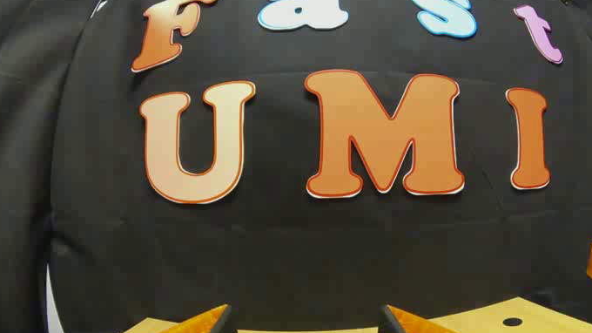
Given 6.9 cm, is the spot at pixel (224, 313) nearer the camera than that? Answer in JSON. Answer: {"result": false}
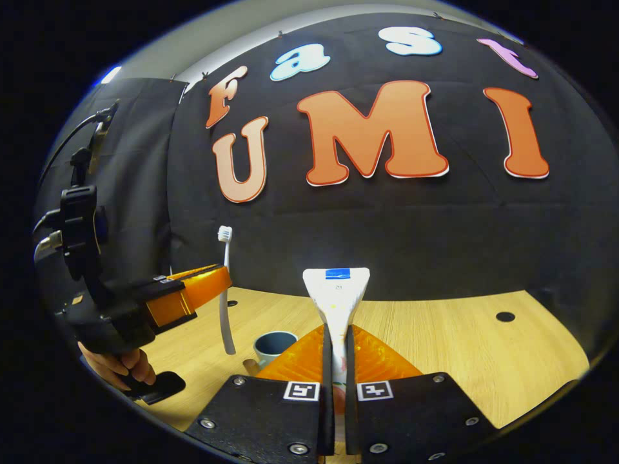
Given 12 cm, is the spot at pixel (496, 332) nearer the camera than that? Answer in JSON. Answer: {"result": false}
